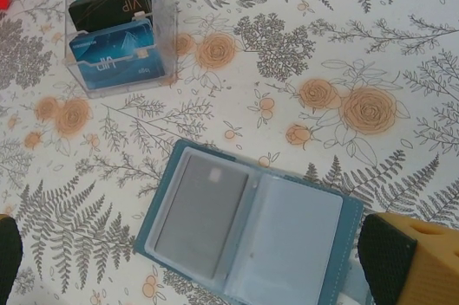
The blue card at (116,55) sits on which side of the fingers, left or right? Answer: left
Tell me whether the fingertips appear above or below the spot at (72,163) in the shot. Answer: below
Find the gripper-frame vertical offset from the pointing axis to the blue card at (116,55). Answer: down 1.3 inches
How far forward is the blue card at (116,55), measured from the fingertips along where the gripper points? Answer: 10.2 inches
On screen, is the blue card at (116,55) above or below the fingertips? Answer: above
